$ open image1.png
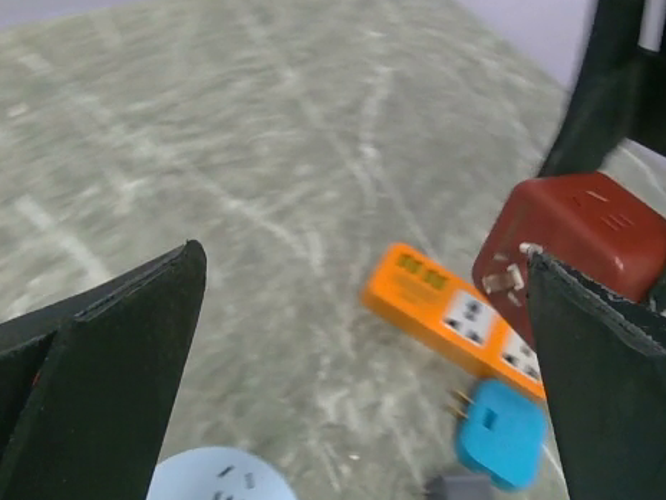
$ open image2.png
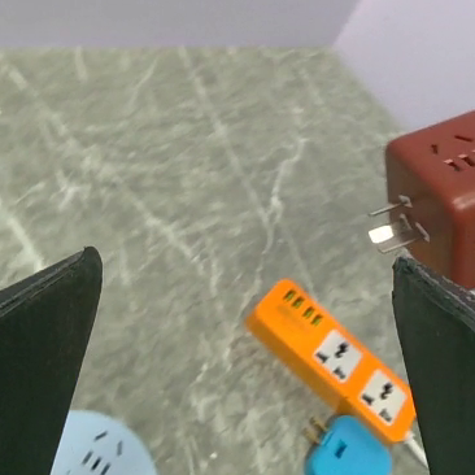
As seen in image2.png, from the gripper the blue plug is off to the right.
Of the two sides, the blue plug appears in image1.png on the right.
